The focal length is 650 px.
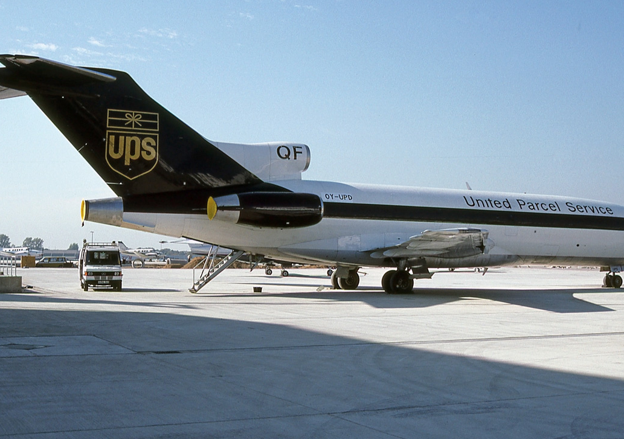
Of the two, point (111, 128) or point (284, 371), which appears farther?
point (111, 128)

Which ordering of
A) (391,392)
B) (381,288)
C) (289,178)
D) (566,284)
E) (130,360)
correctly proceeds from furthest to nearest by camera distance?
(566,284) → (381,288) → (289,178) → (130,360) → (391,392)

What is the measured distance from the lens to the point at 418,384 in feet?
23.9

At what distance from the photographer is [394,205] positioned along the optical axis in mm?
23137

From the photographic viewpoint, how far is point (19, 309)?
15.3m

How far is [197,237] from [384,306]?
19.9 feet

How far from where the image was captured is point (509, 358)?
30.2 feet

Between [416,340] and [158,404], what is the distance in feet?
19.5

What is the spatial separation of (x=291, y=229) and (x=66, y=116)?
25.0 feet

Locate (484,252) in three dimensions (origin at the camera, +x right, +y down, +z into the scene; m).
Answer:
(6.10, 1.16, 23.05)

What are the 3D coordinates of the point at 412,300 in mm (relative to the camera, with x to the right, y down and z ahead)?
(3127, 2524, 20343)

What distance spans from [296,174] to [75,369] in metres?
14.7

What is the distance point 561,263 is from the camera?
88.3 feet

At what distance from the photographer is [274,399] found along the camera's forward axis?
6407 millimetres

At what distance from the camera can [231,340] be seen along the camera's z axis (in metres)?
10.6

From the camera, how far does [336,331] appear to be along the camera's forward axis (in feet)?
40.0

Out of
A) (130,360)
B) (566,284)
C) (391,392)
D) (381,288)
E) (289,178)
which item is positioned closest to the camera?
(391,392)

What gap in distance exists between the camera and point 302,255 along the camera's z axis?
859 inches

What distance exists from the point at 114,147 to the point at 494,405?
46.1 ft

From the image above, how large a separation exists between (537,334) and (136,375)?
762 centimetres

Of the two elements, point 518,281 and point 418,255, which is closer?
point 418,255

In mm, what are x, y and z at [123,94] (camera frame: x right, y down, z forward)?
(-5167, -3428, 17874)
